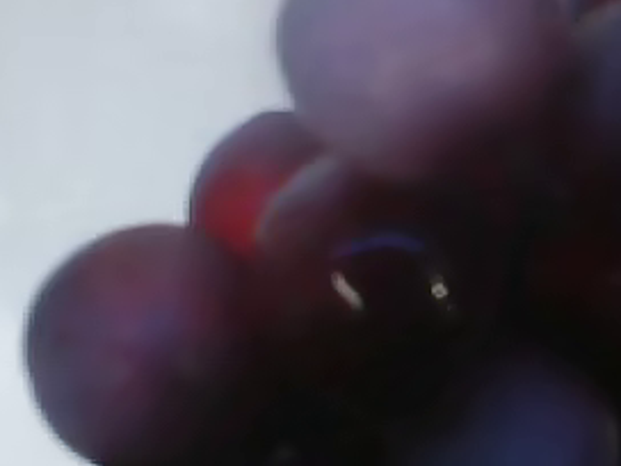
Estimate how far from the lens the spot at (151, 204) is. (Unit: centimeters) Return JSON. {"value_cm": 20.1}
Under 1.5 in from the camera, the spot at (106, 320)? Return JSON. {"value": false}
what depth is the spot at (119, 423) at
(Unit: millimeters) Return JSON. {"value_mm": 90}
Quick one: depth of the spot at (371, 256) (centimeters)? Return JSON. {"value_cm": 8.7}
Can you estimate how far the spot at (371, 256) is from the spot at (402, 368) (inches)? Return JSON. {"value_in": 0.4}
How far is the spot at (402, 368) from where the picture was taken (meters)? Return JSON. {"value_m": 0.088}
